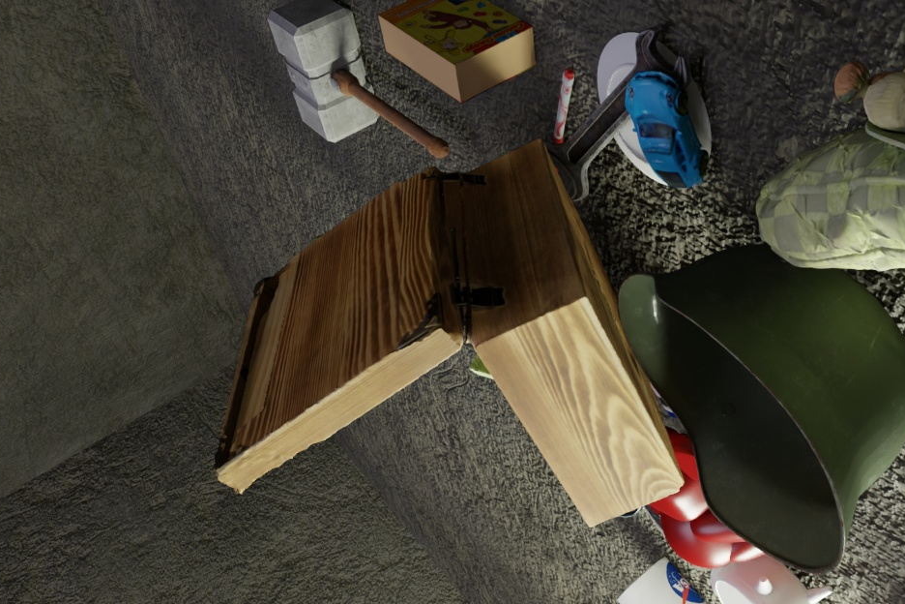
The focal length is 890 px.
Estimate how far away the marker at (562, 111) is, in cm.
85.4
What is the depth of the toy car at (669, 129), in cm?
68.9
